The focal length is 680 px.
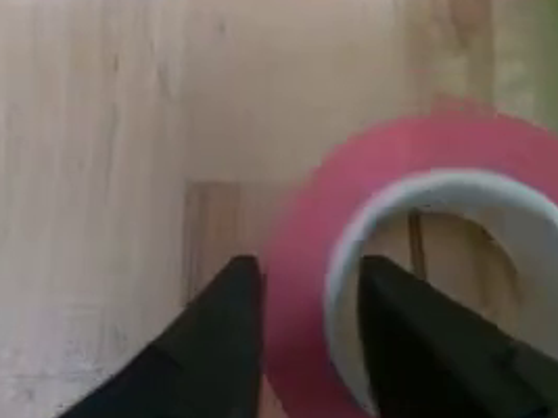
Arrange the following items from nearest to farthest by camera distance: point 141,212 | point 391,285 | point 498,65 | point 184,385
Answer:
point 184,385 → point 391,285 → point 141,212 → point 498,65

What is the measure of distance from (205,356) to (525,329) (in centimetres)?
7.8

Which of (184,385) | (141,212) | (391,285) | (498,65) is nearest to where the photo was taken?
(184,385)

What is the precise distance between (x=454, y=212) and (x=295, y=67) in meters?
0.044

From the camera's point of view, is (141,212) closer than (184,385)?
No

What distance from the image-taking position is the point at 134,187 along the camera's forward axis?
0.425ft

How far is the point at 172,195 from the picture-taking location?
130mm

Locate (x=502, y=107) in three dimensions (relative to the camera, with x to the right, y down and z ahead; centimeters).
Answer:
(4.8, -2.2, 14.6)

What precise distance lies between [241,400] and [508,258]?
81 mm

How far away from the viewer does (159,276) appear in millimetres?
126

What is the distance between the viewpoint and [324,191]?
11.5 centimetres

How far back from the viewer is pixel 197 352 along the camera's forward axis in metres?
0.076

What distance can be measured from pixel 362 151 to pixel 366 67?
34 mm

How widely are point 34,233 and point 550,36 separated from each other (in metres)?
0.118

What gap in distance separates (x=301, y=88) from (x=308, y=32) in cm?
1.3

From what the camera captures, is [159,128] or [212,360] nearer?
[212,360]

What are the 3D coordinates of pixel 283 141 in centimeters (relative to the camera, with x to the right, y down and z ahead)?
(0.1, -1.4, 13.7)

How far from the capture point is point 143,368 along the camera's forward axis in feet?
0.235

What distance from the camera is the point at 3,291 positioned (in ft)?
0.396

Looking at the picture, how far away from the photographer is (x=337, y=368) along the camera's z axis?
10.6 cm

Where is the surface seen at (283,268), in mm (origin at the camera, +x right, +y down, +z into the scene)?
(1, 9, 110)

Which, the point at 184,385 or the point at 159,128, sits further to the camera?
the point at 159,128

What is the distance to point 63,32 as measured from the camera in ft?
0.447
